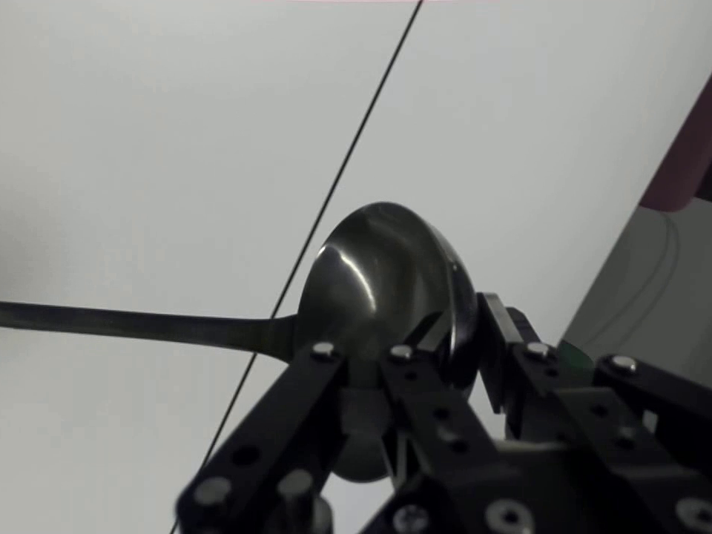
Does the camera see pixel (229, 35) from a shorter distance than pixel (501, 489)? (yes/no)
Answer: no
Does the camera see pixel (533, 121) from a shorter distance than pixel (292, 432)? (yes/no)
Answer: no
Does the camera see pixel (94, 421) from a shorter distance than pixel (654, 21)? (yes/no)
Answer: yes
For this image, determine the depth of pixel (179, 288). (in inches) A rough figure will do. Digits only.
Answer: 18
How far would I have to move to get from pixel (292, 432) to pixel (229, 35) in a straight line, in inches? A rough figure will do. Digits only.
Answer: 15
